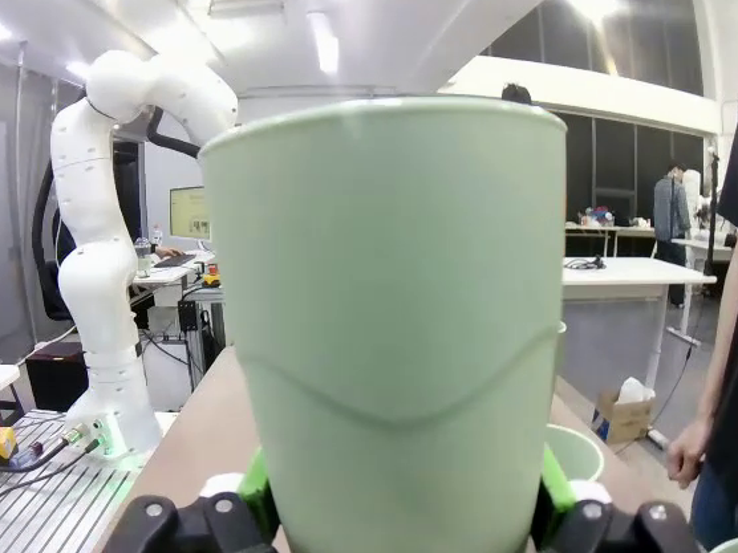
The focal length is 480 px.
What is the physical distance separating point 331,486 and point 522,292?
1.83 inches

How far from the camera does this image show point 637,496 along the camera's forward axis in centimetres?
39.0

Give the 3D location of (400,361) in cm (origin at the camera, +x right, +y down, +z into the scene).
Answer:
(0.5, 1.2, 6.9)

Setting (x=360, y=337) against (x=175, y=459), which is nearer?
(x=360, y=337)

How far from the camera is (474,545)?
0.274ft

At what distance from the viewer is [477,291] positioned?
6.8 cm

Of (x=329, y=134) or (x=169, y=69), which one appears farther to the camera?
(x=169, y=69)

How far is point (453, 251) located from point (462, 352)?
0.016m

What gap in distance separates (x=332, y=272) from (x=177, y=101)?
809mm

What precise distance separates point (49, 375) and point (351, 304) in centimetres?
234.0

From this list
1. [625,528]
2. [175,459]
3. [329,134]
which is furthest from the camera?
[175,459]

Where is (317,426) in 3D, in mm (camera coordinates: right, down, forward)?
(-8, 25, 77)

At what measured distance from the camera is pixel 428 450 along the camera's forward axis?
0.244ft

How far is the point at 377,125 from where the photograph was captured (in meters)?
0.060

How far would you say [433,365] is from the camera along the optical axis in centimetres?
7.0

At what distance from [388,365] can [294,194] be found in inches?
1.10

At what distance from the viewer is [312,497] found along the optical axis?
0.083 meters

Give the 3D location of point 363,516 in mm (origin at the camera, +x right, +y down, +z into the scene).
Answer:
(-1, 43, 80)

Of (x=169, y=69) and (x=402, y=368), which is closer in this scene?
(x=402, y=368)

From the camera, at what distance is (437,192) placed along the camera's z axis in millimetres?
63

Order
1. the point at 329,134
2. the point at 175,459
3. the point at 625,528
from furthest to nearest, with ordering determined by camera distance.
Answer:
the point at 175,459
the point at 625,528
the point at 329,134

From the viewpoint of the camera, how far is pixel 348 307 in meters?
0.068
